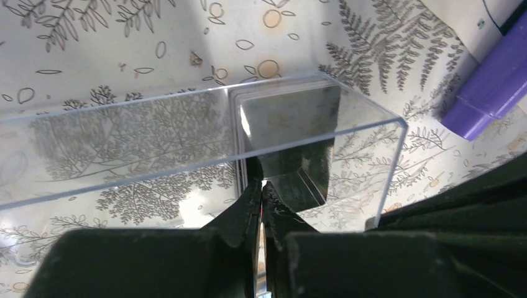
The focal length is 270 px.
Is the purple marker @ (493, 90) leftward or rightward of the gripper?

right

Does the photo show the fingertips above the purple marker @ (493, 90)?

no

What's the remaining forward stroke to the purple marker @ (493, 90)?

0.058 m

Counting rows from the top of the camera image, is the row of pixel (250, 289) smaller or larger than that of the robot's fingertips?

larger

